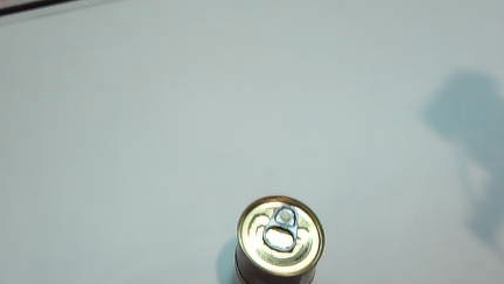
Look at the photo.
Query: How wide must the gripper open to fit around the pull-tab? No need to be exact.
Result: 2 cm
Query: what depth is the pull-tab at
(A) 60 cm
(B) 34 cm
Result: (B)
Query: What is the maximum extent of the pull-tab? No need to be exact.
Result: 3 cm
